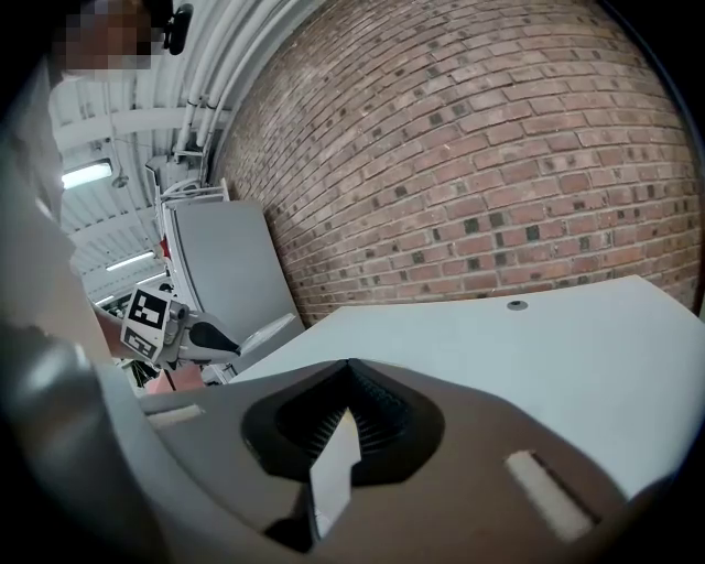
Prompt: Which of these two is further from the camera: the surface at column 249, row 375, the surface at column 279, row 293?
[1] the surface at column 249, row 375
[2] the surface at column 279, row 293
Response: [2]

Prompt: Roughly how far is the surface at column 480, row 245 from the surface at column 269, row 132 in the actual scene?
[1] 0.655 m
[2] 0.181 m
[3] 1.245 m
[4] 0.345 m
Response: [3]

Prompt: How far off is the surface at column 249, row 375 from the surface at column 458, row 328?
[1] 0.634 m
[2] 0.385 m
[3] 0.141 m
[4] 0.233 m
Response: [1]

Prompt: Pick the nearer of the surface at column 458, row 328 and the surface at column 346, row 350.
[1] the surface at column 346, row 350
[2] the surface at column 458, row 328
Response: [2]

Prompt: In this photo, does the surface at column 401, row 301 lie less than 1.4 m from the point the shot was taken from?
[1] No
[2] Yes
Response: [2]

